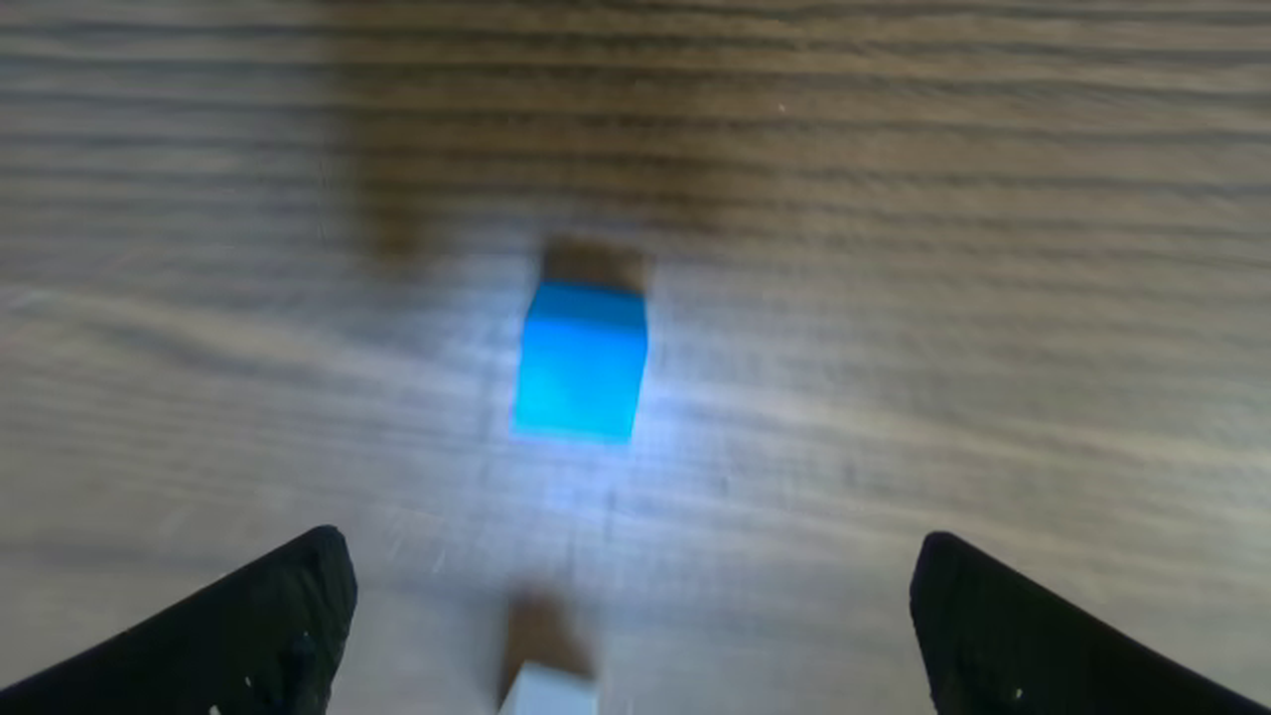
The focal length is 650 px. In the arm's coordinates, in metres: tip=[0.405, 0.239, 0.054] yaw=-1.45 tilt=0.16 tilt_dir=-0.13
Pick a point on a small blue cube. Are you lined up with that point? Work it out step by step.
Small blue cube: pixel (582, 358)
Going straight down, the gripper lands at: (628, 431)
Gap right in the image ≈ -0.010 m
Gap up in the image ≈ 0.015 m
Image right, in the arm's axes = (cos(yaw), sin(yaw)) = (cos(-1.45), sin(-1.45)) = (0.121, -0.993)
Image up, in the arm's axes = (-sin(yaw), cos(yaw)) = (0.993, 0.121)
Move = gap right × image right + gap up × image up = -0.010 × (0.121, -0.993) + 0.015 × (0.993, 0.121) = (0.014, 0.012) m
New position = tip + move = (0.405, 0.239) + (0.014, 0.012) = (0.419, 0.251) m
Length of the move = √(0.014² + 0.012²) = 0.018 m
Lined up (within 0.02 m)? 0.018 < 0.02, so yes
